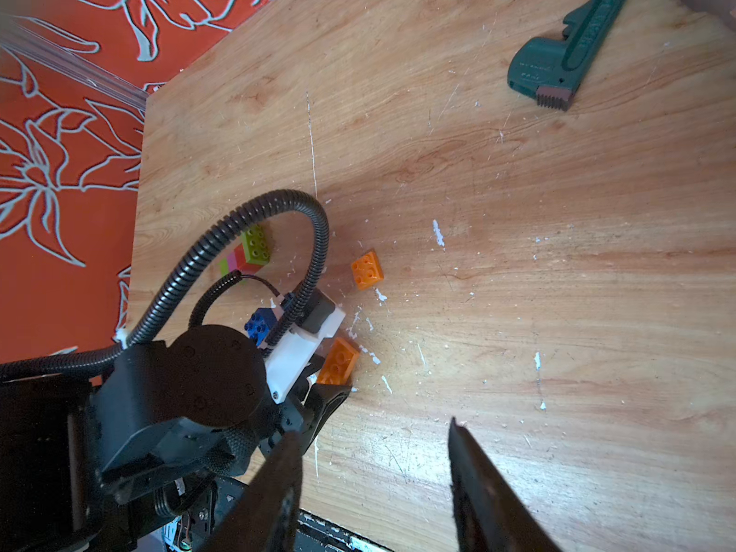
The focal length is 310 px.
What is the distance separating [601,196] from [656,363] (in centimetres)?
12.2

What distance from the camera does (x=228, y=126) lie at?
55.2cm

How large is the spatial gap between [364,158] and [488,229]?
0.576ft

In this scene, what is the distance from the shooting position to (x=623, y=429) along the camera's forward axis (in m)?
0.223

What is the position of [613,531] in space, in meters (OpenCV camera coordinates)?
(0.177, 0.171, 0.222)

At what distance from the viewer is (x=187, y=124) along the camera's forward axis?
2.087 feet

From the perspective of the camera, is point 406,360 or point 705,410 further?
point 406,360

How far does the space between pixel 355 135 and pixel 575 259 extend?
278 millimetres

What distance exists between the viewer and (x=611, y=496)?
224 millimetres

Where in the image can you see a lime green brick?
[256,244]

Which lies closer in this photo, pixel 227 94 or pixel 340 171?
pixel 340 171

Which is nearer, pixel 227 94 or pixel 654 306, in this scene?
pixel 654 306

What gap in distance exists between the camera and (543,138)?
269 mm

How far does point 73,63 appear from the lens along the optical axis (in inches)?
26.75

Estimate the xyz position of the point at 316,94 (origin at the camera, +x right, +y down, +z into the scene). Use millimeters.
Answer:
(-72, -241, 435)

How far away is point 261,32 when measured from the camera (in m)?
0.525

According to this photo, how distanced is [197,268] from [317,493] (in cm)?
32.4

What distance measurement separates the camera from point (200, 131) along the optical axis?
60.4 centimetres

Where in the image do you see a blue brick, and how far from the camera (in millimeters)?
(258, 324), 360 millimeters
